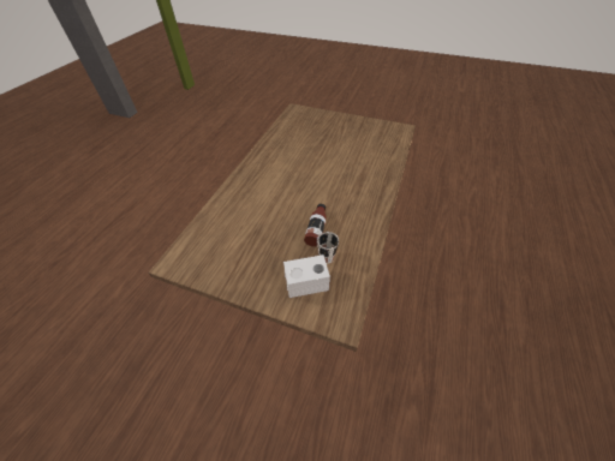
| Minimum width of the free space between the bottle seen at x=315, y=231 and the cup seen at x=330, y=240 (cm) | 1.8 |
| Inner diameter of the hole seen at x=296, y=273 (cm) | 3.5 |
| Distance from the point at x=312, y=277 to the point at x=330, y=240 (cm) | 14.8 |
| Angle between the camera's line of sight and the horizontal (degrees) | 50 |
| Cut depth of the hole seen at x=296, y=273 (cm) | 0.5 |
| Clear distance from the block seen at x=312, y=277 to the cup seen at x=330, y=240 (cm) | 1.4 |
